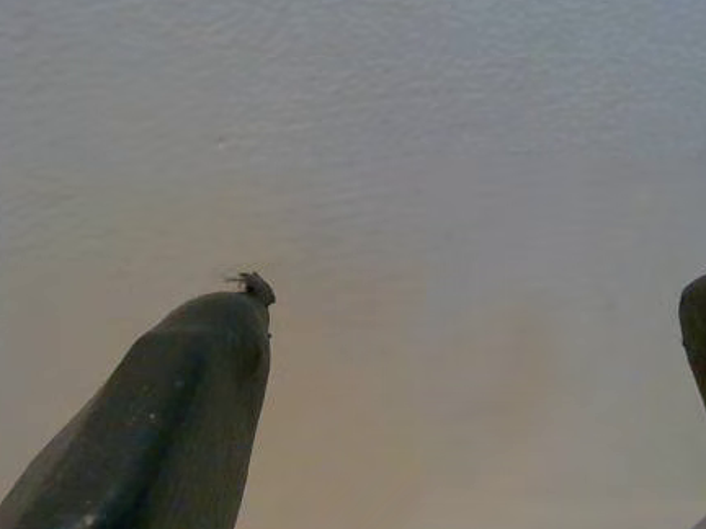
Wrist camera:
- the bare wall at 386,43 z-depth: 168 mm.
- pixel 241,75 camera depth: 171 mm.
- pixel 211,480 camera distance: 75 mm.
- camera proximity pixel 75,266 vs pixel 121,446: Pixel 121,446.
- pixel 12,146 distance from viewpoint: 178 mm.
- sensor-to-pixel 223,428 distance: 79 mm.
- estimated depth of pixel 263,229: 197 mm.
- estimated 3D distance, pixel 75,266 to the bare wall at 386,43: 110 mm.
